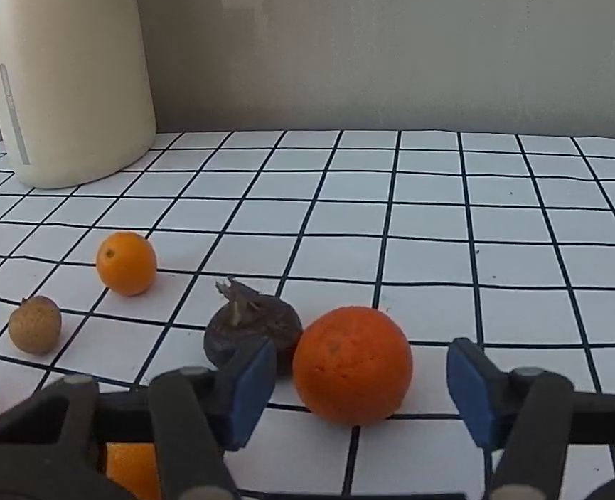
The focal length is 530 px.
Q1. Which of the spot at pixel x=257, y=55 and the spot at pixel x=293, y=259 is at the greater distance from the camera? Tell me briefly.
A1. The spot at pixel x=257, y=55 is deeper.

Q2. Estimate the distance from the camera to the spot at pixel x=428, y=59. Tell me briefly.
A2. Its depth is about 16.0 in.

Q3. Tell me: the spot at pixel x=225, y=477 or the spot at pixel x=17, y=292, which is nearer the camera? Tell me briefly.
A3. The spot at pixel x=225, y=477, it seems.

